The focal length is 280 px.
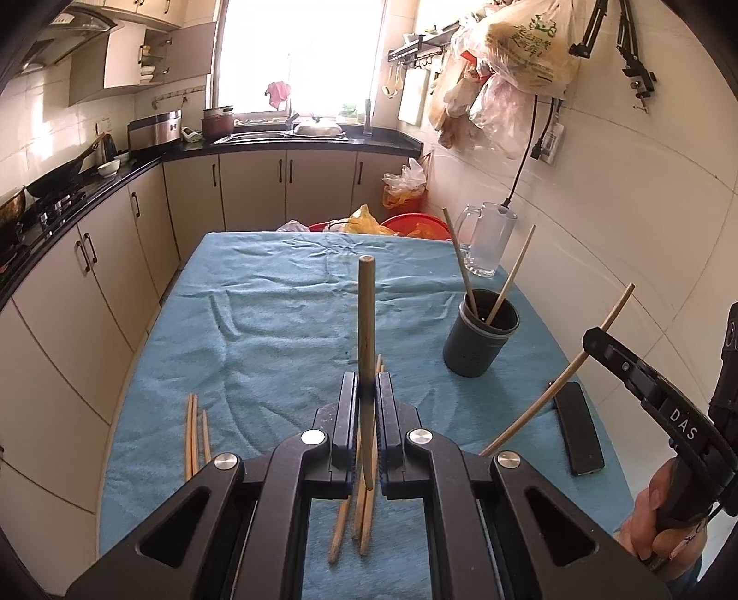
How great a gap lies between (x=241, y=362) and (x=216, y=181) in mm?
1358

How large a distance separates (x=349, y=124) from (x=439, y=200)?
0.990m

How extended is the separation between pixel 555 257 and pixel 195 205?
168.0 centimetres

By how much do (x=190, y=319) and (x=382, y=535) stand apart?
1.273 feet

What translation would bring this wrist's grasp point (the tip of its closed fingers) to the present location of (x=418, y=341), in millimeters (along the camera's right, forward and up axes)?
(78, 287, -16)

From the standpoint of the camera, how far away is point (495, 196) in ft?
2.634

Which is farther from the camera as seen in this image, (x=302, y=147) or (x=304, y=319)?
(x=302, y=147)

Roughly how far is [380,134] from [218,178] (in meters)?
1.074

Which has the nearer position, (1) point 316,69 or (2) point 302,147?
(2) point 302,147

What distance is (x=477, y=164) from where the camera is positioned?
0.872 meters

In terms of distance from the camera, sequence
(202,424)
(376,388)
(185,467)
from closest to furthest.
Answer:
(376,388), (185,467), (202,424)

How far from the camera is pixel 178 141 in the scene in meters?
1.191

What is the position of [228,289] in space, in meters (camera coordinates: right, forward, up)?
(-0.235, 0.441, 0.031)

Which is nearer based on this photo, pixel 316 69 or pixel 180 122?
pixel 180 122

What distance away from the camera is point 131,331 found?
98.2 cm

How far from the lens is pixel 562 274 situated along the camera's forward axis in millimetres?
559

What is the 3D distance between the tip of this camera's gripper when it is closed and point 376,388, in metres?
0.021

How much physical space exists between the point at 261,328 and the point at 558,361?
503 millimetres

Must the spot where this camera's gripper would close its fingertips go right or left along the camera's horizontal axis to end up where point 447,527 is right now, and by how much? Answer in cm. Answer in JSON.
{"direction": "right", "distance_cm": 1.7}

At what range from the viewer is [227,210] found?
54.81 inches

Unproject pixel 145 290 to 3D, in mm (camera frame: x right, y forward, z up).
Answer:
(-1125, 1123, 89)

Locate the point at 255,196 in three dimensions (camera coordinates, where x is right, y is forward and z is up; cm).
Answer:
(-60.5, 138.2, 60.4)

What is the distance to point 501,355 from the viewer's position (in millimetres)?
418

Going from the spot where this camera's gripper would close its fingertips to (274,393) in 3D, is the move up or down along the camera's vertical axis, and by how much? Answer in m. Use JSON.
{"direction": "down", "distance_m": 0.068}

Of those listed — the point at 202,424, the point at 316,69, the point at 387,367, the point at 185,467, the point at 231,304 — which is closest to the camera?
the point at 185,467

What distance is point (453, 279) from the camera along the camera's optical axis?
1.800 feet

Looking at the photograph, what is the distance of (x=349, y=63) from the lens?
138.7 centimetres
